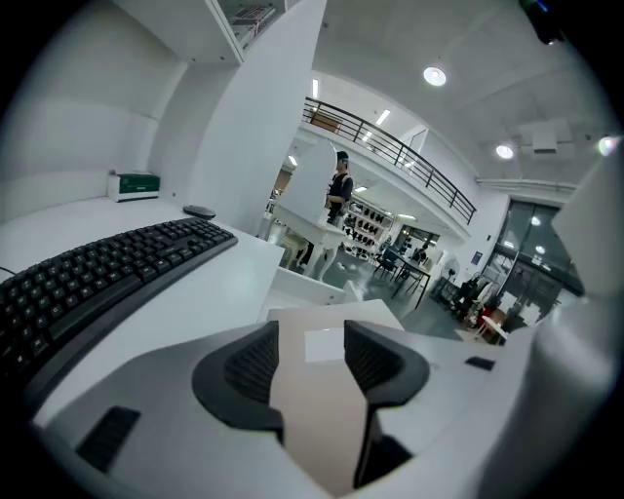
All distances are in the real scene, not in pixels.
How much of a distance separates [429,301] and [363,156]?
4.502 metres

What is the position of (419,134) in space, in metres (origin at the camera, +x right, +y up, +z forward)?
(3.491, 3.729, 3.345)

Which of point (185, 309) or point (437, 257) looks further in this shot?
point (437, 257)

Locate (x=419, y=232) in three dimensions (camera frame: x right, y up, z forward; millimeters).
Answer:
(4183, 663, 4903)

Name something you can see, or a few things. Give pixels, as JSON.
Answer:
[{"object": "folder", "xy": [321, 390]}]

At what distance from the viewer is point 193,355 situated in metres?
0.044

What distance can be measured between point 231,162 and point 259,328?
0.779m

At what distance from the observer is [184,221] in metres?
0.266

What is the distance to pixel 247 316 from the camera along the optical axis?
0.172 metres

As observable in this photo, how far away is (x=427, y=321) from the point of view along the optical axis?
230.5 centimetres

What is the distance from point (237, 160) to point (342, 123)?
13.862ft

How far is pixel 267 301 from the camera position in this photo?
0.386 m

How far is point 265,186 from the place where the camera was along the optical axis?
1.748 m

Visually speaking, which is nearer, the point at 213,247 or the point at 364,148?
the point at 213,247

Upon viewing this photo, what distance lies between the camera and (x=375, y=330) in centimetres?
7.0

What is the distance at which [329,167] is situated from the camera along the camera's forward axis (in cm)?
132.8

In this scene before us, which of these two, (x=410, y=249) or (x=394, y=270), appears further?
(x=410, y=249)

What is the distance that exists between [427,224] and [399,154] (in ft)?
9.428
